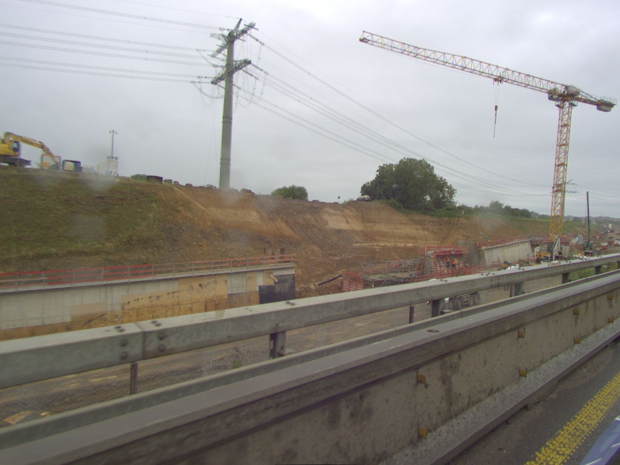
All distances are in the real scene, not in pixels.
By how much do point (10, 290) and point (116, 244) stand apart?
10402 millimetres

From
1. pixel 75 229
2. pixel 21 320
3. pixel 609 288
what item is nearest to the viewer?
pixel 609 288

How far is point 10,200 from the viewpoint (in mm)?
38561

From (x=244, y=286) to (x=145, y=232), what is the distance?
39.0 ft

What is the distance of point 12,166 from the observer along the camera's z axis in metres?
45.4

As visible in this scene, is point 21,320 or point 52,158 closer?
point 21,320

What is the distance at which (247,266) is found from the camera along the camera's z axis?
41.3 meters

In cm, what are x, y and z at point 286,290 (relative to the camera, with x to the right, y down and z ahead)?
(-270, 645, 4459)

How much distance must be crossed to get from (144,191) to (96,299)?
61.2 ft

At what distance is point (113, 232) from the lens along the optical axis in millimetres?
40178

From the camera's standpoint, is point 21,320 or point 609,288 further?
point 21,320

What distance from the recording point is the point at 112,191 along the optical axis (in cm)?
4580

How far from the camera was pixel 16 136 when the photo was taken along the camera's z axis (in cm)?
4740

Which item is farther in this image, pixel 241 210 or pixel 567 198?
pixel 567 198

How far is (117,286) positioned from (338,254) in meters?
42.6

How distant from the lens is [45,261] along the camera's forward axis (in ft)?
112

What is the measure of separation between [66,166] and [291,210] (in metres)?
39.4

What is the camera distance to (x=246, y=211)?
66.6 meters

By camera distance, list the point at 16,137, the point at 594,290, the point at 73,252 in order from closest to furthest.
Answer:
the point at 594,290
the point at 73,252
the point at 16,137

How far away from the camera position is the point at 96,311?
108 feet

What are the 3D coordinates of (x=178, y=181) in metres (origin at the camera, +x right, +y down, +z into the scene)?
(-21.05, -7.88, 62.12)

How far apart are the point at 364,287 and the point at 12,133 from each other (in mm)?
50397

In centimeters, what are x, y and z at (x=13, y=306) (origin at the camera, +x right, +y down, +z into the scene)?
(-2245, 538, 2977)
